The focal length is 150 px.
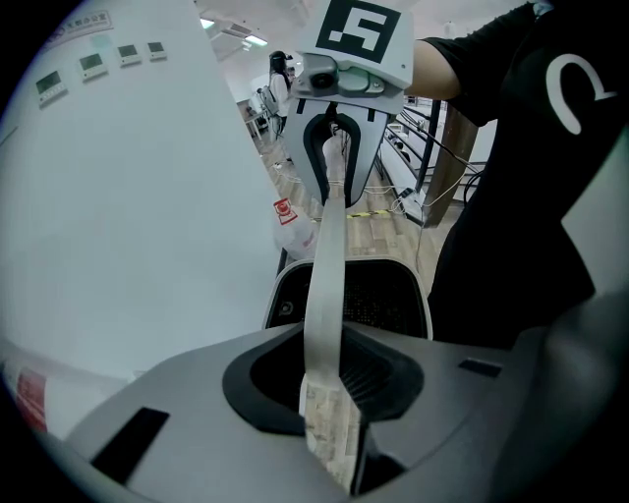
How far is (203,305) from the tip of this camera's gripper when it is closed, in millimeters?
606

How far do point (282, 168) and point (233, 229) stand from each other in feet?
7.079

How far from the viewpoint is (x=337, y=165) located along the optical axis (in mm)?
2015

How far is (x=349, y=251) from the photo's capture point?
3.974 feet

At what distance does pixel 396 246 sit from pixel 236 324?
48.87 inches

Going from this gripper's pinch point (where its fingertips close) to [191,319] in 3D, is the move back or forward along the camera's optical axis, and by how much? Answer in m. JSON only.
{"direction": "forward", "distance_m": 0.304}

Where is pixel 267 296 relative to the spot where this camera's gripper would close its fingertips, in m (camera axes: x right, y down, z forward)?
(-0.345, 0.264, 0.861)

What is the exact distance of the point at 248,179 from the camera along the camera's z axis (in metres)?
0.800

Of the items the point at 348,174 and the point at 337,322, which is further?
the point at 348,174

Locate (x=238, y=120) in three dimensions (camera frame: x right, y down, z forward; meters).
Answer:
(-0.466, -0.775, 0.654)

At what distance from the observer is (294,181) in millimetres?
2036

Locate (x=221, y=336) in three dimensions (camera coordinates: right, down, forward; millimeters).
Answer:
(-421, 383, 538)

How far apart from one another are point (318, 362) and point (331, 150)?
2926 millimetres

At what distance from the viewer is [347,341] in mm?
86

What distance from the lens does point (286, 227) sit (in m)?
0.923

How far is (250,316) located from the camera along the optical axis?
0.759 m

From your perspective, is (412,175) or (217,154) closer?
(217,154)

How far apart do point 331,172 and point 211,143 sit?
5.587 feet

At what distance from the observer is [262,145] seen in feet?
11.602

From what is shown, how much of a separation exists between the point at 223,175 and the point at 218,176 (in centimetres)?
3.5

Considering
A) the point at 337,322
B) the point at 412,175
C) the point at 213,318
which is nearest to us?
the point at 337,322

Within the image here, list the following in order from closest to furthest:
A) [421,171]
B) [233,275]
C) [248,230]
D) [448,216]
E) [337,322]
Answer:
[337,322], [233,275], [248,230], [421,171], [448,216]

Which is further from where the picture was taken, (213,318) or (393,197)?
(393,197)

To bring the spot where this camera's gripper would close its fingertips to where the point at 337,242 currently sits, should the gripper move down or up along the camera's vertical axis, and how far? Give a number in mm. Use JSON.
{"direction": "up", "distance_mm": 60}

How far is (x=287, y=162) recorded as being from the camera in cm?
248.0

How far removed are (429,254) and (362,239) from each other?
1.915ft

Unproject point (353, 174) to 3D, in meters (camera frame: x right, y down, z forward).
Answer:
(0.038, -0.079, 0.142)
